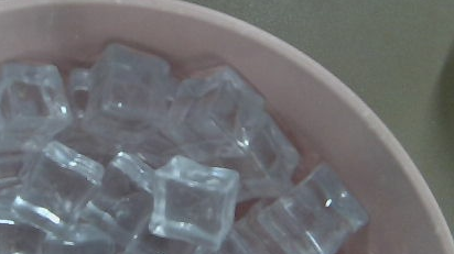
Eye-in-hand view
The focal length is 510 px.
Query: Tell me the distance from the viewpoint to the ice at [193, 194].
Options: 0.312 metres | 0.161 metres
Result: 0.161 metres
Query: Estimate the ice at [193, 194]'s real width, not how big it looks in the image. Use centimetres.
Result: 2.6 centimetres
